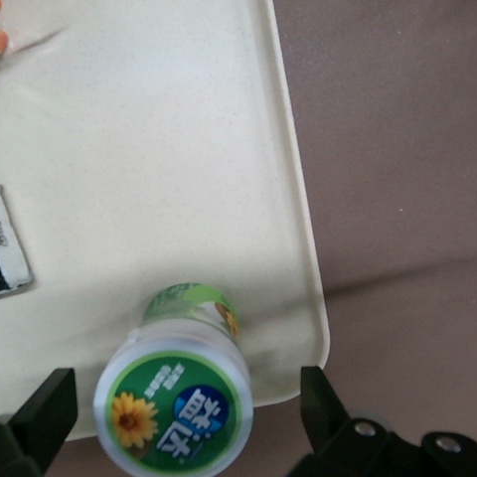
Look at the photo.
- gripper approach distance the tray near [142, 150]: 2.2 in
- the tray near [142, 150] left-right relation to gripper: left
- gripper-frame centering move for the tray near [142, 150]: 1.1 in left, 3.7 in up
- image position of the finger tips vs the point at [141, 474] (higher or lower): higher
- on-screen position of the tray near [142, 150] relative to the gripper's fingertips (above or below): above
